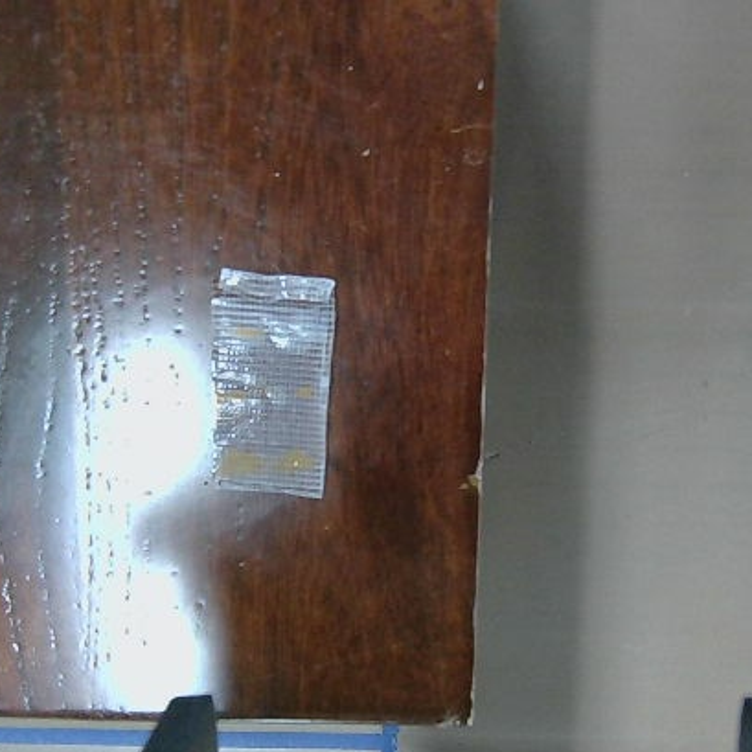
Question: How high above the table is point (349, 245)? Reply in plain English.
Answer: Its height is 0.0 centimetres.

